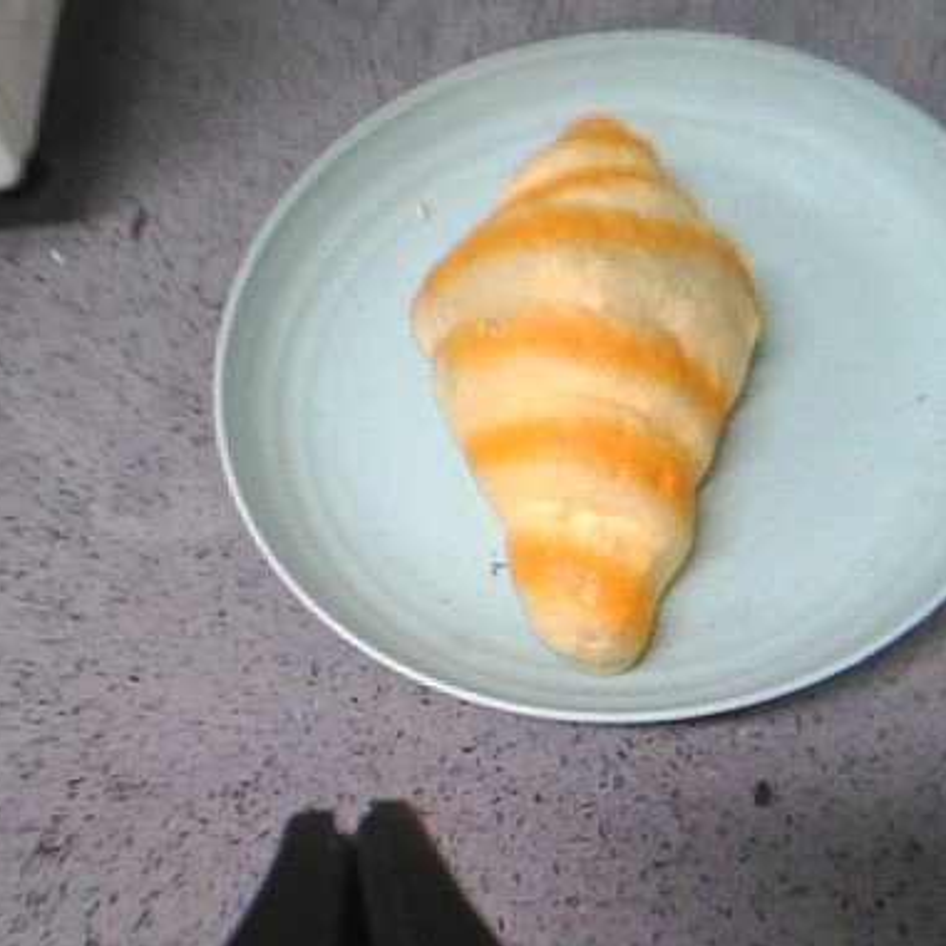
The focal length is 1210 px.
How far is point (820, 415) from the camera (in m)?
0.304
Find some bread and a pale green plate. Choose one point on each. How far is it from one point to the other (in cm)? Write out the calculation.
Bread: pixel (592, 373), depth ≈ 27.5 cm
Pale green plate: pixel (880, 547), depth ≈ 28.4 cm
Gap in the image plane ≈ 7.9 cm
Depth gap = 28.4 - 27.5 = 0.9 cm
Total distance = √(gap in the image plane² + depth gap²) = √(7.9² + 0.9²) = 8.0 cm
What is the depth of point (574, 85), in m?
0.348
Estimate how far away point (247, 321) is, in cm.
32.8
